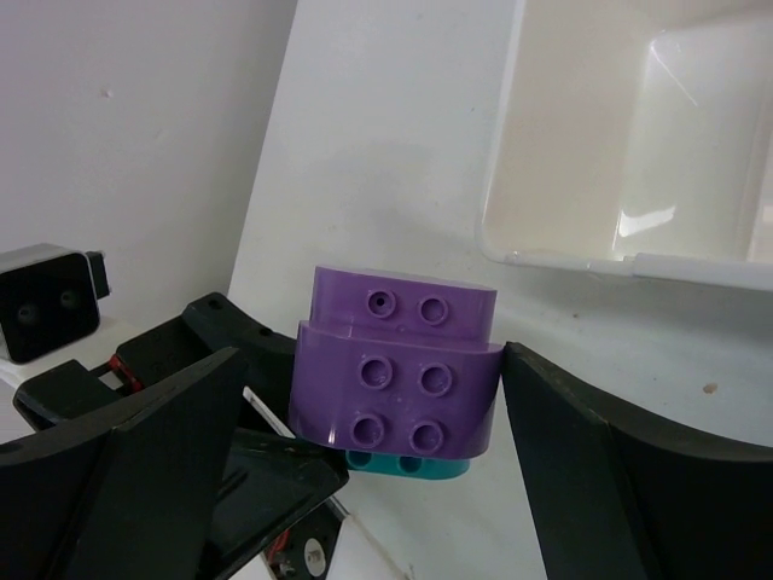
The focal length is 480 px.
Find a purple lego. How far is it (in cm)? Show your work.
Position in the image: (395, 375)
Endpoints: (295, 353), (498, 376)
Size in the image = √((498 - 295)² + (376 - 353)²) = 204 px
Real size ≈ 6.0 cm
Depth = focal length × real size / size in the image = 480 × 6.0 / 204 = 14.1 cm
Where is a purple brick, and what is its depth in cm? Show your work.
Position in the image: (384, 301)
Endpoints: (315, 294), (493, 312)
Size in the image = √((493 - 315)² + (312 - 294)²) = 179 px
Real size ≈ 5.4 cm
Depth = focal length × real size / size in the image = 480 × 5.4 / 179 = 14.5 cm
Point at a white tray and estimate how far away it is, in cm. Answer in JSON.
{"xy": [632, 162], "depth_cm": 24.1}
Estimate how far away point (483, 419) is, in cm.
13.8
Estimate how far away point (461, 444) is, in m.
0.14
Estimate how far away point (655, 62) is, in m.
0.24
